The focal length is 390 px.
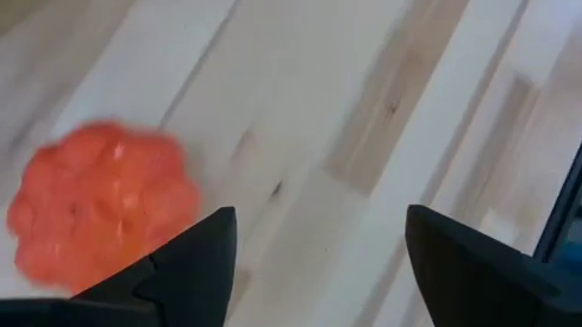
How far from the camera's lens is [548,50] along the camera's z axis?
0.29 metres

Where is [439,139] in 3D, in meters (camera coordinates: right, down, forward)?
(0.102, -0.016, 0.265)

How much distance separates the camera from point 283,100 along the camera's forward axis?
23.3cm

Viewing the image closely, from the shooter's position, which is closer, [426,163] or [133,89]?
[133,89]

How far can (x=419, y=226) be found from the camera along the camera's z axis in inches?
3.84

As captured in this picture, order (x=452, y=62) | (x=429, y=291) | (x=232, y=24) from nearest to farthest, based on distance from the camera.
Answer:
(x=429, y=291), (x=232, y=24), (x=452, y=62)

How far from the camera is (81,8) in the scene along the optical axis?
0.20 meters

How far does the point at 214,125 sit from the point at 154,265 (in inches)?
6.18

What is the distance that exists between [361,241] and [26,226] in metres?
0.18

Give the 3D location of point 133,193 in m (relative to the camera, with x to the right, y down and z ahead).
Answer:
(-0.063, 0.012, 0.152)

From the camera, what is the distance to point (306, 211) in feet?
0.78

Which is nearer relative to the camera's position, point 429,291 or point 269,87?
point 429,291

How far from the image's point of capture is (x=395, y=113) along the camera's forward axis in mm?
255

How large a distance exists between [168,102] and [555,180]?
0.941 ft

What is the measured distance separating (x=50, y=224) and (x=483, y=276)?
152 millimetres

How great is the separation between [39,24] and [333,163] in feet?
0.59

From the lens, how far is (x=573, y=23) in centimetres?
30.1

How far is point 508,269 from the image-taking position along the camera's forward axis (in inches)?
2.70

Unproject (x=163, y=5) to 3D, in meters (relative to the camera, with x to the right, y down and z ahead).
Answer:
(-0.071, -0.088, 0.212)

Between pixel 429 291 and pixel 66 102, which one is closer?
pixel 429 291

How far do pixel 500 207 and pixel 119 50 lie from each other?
272 millimetres

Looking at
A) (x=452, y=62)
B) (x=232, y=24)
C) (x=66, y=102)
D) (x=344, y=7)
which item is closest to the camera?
(x=66, y=102)

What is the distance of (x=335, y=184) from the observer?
0.24 metres
